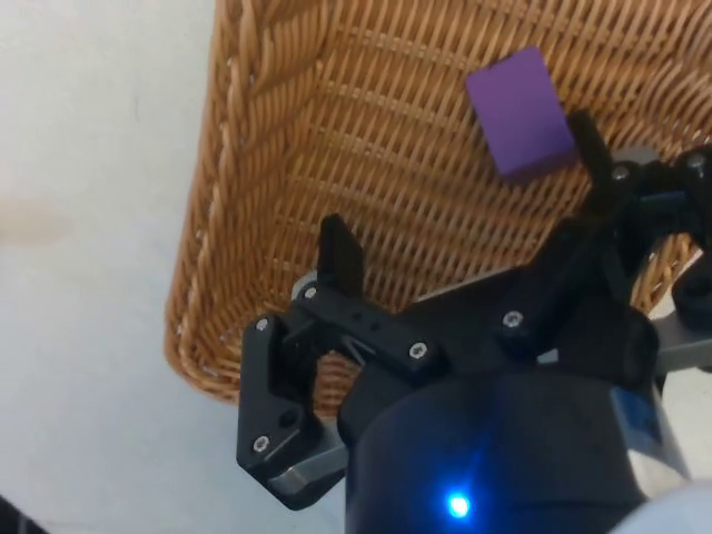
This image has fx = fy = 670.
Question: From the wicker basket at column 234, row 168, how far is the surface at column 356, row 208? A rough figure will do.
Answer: 8 cm

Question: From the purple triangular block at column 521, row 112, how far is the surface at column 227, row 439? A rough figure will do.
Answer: 32 cm

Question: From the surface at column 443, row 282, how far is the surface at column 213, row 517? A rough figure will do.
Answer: 31 cm

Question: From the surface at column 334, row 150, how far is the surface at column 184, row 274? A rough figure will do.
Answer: 9 cm

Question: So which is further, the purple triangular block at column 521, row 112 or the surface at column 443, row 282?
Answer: The surface at column 443, row 282

